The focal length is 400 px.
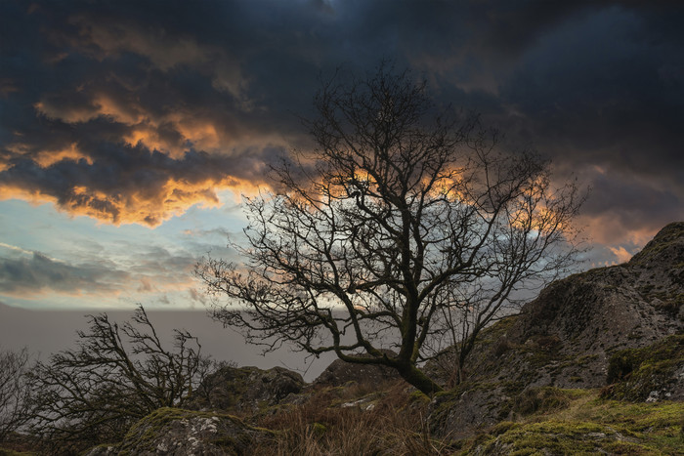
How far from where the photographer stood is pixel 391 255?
10516mm

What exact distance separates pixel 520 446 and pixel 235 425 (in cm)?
405

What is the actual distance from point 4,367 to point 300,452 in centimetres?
4949

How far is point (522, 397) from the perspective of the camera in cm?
630

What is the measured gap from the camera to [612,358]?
19.2 feet

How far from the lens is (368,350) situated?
1139 centimetres

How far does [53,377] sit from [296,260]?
11.4m

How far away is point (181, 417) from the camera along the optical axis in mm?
5184

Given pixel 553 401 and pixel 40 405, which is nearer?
pixel 553 401

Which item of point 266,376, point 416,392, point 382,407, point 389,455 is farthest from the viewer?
point 266,376

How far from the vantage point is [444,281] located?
11.2 metres

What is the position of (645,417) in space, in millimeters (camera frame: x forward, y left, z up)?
(3551, -2686, -1678)

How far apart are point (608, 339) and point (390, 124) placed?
746 cm

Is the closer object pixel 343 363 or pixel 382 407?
pixel 382 407

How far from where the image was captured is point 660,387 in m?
4.47

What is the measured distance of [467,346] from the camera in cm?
1182

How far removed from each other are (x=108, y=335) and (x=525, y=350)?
14931 mm

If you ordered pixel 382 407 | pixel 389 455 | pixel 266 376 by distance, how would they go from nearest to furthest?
1. pixel 389 455
2. pixel 382 407
3. pixel 266 376

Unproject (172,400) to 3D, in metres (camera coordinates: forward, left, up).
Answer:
(15.76, 6.66, -6.79)

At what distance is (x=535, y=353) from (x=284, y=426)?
551 centimetres

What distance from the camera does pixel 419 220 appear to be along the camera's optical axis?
1120 centimetres

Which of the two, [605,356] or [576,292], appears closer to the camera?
[605,356]

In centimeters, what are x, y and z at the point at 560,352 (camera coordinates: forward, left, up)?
(848, -462, -262)
